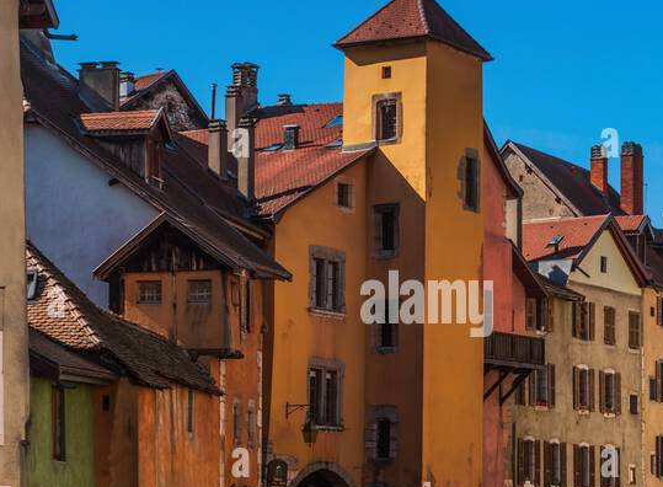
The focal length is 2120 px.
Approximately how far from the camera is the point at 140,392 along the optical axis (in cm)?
4133

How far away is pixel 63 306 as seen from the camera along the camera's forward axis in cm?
4143

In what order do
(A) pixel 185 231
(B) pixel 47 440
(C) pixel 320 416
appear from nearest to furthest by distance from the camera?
(B) pixel 47 440
(A) pixel 185 231
(C) pixel 320 416

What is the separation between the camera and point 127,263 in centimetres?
4928

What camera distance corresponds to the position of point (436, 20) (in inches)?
2434

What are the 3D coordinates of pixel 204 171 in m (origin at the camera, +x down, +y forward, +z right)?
(-1.97, 58.89, -3.48)

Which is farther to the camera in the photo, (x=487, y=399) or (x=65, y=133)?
(x=487, y=399)

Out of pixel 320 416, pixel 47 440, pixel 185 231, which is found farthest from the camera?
pixel 320 416

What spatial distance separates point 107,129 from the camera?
5133 cm

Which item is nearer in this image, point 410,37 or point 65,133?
point 65,133

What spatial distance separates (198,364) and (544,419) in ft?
76.3

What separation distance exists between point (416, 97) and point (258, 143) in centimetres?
938

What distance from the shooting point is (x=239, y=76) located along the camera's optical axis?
74.5 metres

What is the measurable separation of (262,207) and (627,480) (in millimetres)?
23155

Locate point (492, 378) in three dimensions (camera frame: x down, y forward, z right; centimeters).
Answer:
(411, 6465, 493)

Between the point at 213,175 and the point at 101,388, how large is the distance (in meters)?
19.5

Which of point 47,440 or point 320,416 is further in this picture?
point 320,416

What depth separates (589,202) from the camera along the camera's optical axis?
7973 centimetres

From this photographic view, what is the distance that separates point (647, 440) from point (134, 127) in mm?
31708

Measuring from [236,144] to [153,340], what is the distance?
1591cm

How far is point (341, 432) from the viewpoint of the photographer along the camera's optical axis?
58816mm

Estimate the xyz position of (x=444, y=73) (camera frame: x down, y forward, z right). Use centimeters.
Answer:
(-492, 6166, 328)

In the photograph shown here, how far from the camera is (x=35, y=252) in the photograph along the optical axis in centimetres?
4252
